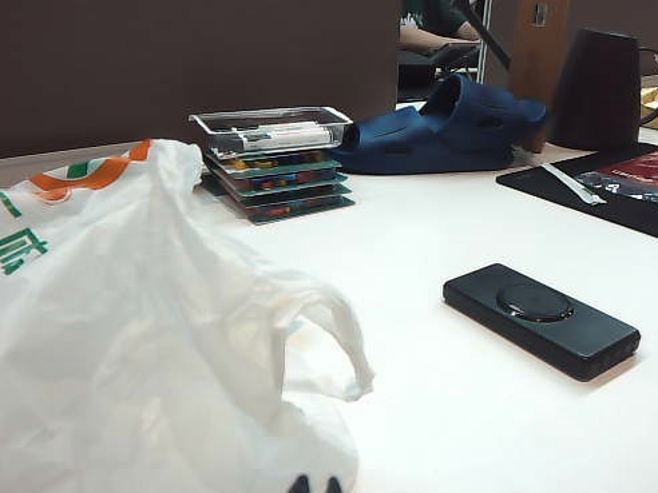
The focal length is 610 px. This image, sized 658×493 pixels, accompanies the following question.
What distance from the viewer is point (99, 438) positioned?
244 millimetres

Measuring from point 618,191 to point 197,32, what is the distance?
0.556 meters

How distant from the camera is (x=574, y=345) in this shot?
1.314 ft

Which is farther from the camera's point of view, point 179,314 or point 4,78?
point 4,78

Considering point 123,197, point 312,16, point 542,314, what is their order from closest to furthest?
point 123,197
point 542,314
point 312,16

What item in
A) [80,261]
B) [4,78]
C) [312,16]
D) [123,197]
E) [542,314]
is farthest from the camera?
[312,16]

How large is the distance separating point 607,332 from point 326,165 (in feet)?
1.261

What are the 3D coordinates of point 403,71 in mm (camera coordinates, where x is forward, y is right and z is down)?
(1342, 165, -388)

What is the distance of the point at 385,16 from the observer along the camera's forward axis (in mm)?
904

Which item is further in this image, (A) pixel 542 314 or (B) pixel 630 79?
(B) pixel 630 79

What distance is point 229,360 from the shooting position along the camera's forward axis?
245 millimetres

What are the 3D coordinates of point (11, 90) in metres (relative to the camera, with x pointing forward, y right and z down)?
(0.685, -0.339, -0.167)

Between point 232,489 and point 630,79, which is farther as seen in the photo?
point 630,79

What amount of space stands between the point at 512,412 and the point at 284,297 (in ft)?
0.643

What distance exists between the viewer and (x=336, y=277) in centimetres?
53.4

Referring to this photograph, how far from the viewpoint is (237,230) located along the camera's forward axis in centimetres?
63.1

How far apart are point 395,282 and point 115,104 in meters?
0.432

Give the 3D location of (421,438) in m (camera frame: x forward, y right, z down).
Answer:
(0.346, 0.054, 0.111)

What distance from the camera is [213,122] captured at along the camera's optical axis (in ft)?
2.398

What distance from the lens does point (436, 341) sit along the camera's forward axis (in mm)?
438

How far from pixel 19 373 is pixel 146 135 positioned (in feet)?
2.002

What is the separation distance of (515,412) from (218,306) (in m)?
0.214

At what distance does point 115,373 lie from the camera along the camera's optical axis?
260 millimetres
